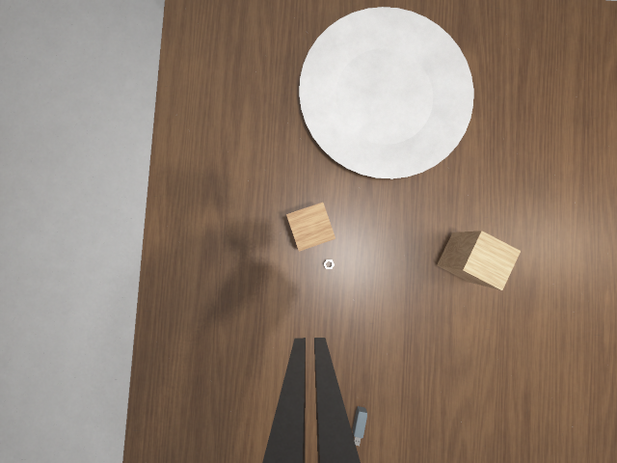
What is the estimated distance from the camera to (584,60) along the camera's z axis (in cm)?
34.5

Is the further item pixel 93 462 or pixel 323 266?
pixel 93 462

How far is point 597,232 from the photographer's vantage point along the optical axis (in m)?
0.335

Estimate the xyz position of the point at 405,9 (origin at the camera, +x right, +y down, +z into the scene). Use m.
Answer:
(0.146, -0.335, 0.342)

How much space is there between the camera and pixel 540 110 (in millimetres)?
340

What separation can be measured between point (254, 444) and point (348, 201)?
361mm

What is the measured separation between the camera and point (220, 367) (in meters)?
0.314

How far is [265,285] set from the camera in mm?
320

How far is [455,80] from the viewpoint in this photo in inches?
12.87

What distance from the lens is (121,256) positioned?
1120mm

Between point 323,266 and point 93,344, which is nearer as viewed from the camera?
point 323,266

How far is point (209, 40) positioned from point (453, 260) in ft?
1.521

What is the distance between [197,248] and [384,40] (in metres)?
0.404

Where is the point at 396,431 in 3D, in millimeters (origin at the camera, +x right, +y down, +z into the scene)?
(123, 279, 316)

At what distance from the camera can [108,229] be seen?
1124 mm

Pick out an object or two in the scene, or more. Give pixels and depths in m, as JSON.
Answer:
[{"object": "plug", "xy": [360, 424], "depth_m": 0.305}, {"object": "plate", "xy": [386, 93], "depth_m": 0.332}, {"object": "cube", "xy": [310, 226], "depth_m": 0.277}]

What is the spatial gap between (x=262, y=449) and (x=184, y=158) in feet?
1.379

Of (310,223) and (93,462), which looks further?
(93,462)
